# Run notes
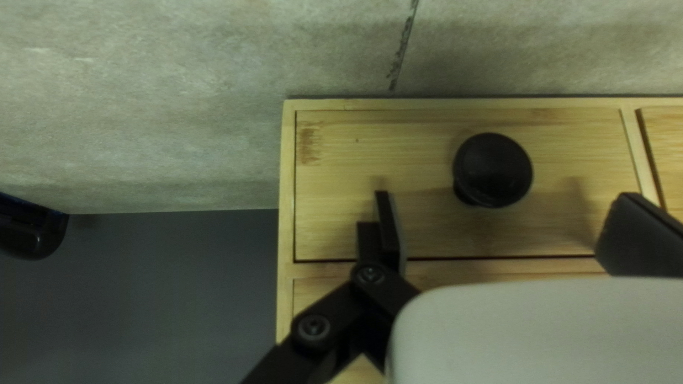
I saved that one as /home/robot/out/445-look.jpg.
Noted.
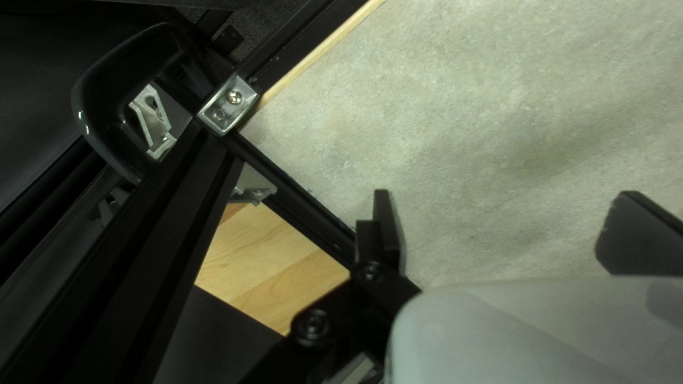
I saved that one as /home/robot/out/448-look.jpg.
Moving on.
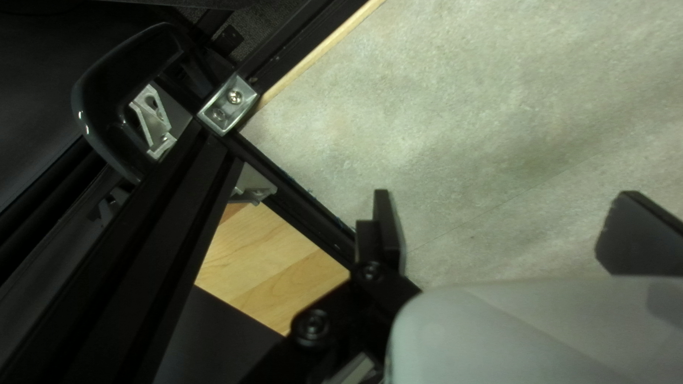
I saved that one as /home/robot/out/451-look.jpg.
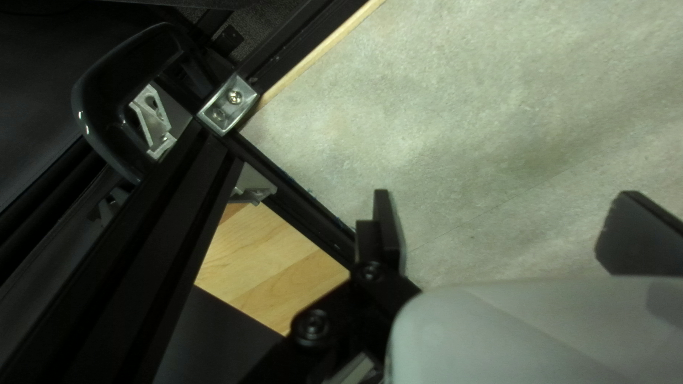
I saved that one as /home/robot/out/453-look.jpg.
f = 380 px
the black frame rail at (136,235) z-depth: 16 centimetres.
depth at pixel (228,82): 22 centimetres.
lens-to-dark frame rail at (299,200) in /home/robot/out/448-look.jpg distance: 27 centimetres.
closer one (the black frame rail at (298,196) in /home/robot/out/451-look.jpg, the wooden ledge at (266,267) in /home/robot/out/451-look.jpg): The black frame rail.
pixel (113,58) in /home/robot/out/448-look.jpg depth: 25 centimetres.
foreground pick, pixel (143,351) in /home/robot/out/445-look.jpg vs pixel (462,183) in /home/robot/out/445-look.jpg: Pixel (462,183) in /home/robot/out/445-look.jpg.
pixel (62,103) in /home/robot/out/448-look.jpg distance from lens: 61 centimetres.
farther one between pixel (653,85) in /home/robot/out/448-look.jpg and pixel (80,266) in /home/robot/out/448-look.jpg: Pixel (653,85) in /home/robot/out/448-look.jpg.
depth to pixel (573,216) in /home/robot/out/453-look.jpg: 29 centimetres.
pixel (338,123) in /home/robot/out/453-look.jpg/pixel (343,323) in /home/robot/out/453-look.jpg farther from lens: Pixel (338,123) in /home/robot/out/453-look.jpg.
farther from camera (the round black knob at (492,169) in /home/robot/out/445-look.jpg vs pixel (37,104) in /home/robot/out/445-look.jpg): Pixel (37,104) in /home/robot/out/445-look.jpg.
